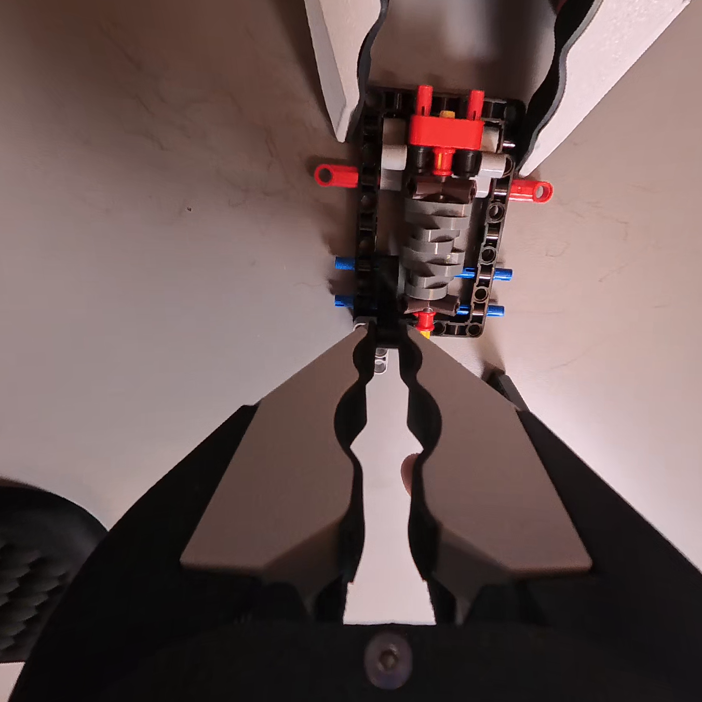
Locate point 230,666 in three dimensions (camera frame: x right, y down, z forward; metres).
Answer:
(-0.014, 0.037, 0.049)

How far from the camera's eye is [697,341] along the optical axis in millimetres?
181

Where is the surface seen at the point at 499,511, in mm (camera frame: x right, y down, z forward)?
(26, 28, 69)

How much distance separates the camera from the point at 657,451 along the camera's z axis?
0.680ft

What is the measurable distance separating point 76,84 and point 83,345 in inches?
3.98

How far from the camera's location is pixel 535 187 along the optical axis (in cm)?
15.1

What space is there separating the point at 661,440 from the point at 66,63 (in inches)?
11.85

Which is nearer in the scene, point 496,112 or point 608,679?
point 608,679

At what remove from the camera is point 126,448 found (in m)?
0.223

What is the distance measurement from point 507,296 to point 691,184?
0.266 feet

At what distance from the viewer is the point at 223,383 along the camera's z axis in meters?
0.205

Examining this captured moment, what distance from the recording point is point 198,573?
2.52 inches

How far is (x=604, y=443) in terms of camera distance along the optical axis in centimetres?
20.7

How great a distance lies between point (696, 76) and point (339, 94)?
127 mm

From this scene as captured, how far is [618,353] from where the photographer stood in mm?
186

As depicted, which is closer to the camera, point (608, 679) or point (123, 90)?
point (608, 679)

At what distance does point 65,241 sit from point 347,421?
0.151 metres

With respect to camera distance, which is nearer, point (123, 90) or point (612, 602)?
point (612, 602)

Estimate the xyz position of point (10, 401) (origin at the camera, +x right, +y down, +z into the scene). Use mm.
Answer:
(-159, 25, 214)

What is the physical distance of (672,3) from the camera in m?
0.092

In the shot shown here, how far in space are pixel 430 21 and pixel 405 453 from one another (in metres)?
0.180
